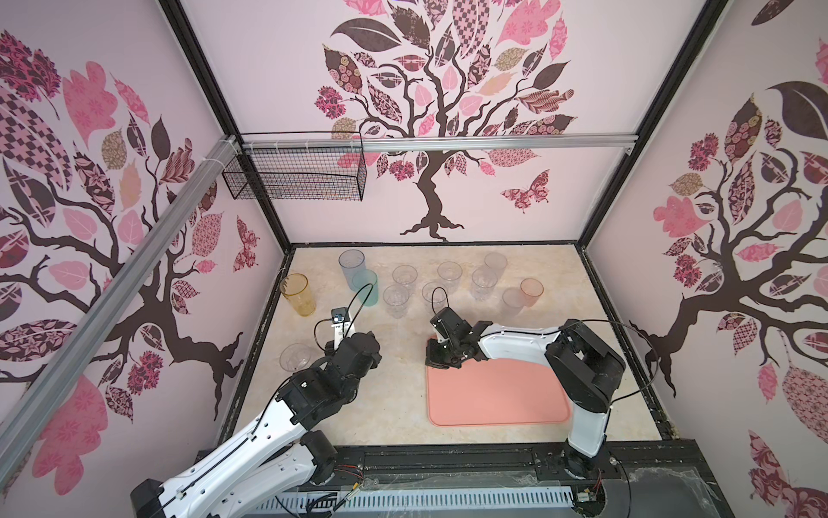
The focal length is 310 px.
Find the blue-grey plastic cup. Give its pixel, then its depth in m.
(352, 262), 1.043 m
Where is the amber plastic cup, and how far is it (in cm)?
(298, 292), 92.1 cm
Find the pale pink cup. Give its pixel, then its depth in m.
(513, 298), 0.988 m
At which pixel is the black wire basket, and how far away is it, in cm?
(339, 174), 81.6 cm
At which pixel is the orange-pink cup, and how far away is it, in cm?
(532, 289), 100.6 cm
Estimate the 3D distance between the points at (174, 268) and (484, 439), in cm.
84.6
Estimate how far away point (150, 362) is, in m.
0.651
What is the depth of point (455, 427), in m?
0.813
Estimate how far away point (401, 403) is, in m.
0.859
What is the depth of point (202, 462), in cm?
43.4
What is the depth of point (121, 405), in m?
0.587
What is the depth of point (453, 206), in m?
1.168
